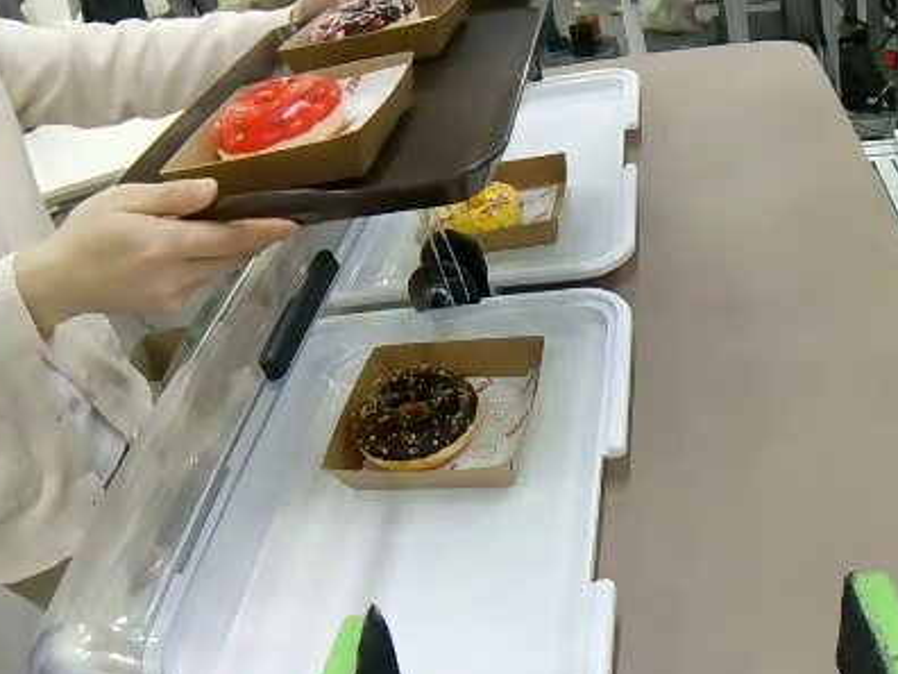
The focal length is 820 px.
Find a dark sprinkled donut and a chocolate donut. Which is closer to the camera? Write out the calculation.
Dark sprinkled donut: pixel (354, 19), depth ~ 63.0 cm
Chocolate donut: pixel (416, 423), depth ~ 57.2 cm
Depths: 57.2 < 63.0
Closer: chocolate donut
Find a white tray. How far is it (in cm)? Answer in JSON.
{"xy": [486, 588], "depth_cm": 48.7}
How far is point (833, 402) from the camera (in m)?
0.549
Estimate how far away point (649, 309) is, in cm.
66.7
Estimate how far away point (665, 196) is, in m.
0.795
